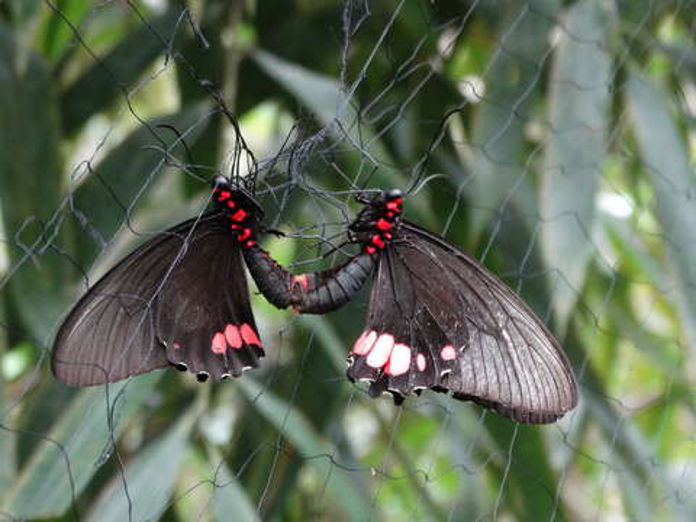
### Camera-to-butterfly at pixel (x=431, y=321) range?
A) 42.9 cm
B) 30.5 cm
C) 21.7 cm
B) 30.5 cm

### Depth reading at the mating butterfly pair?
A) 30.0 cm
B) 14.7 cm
A) 30.0 cm

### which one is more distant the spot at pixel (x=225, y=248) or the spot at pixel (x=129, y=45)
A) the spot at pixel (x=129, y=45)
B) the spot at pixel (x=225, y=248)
A) the spot at pixel (x=129, y=45)

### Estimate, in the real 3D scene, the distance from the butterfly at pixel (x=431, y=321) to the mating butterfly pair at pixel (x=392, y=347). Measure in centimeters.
1.0 cm

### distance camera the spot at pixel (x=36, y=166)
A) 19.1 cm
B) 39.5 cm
B) 39.5 cm

